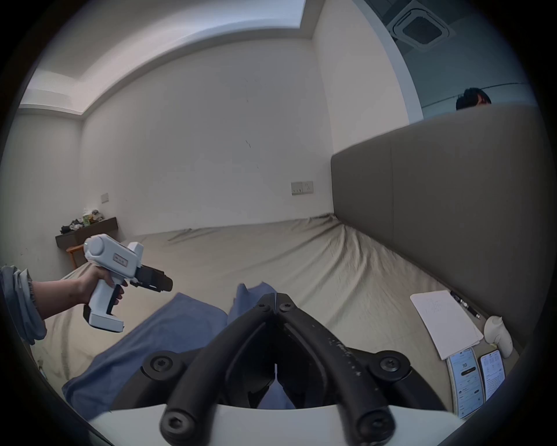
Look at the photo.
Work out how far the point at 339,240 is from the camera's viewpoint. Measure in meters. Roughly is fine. 0.79 m
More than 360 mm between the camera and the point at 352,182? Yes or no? Yes
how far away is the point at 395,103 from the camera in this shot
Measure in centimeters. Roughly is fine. 45 cm
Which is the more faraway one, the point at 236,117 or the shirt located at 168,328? The point at 236,117
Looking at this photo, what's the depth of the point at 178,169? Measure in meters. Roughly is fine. 1.19 m
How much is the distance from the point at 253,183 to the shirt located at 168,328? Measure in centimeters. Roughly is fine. 113 cm
